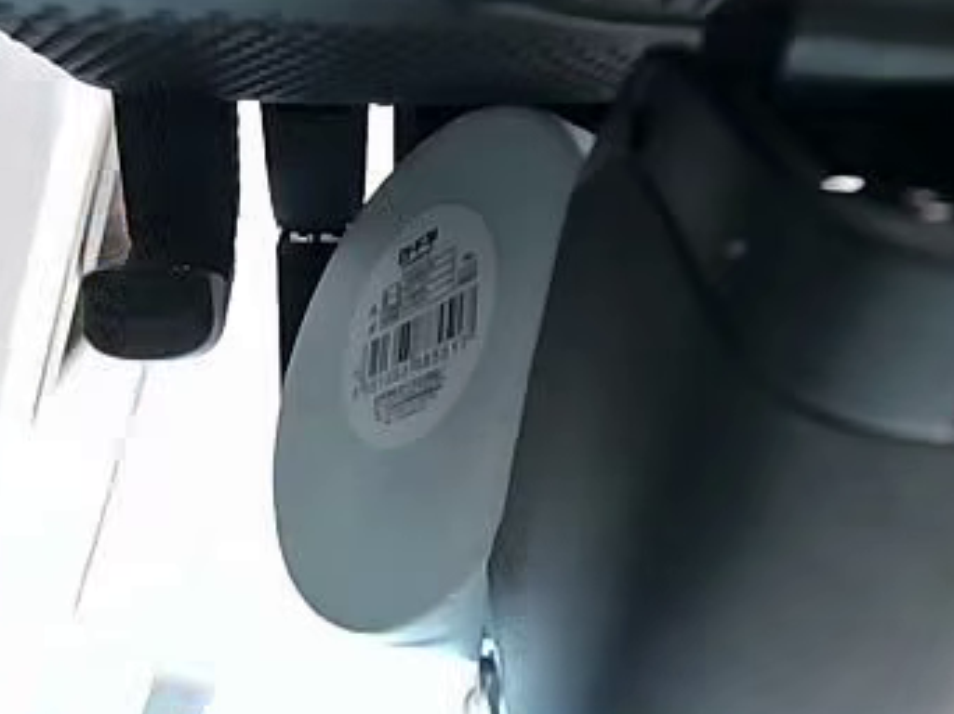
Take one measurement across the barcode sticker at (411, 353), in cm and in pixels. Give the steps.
Real size ~ 3.0 cm
Edges: (388, 448), (448, 207)
Apparent size = sqrt((448 - 388)**2 + (448 - 207)**2) = 248 px
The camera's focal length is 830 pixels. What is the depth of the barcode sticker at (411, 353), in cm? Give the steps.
Depth = focal length * real size / apparent size = 830 * 3.0 / 248 = 10.0 cm
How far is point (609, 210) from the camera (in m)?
0.057
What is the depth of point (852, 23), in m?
0.047
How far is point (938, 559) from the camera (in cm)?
4.5
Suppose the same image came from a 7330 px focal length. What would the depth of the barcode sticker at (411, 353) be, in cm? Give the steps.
Depth = focal length * real size / apparent size = 7330 * 3.0 / 248 = 88.7 cm
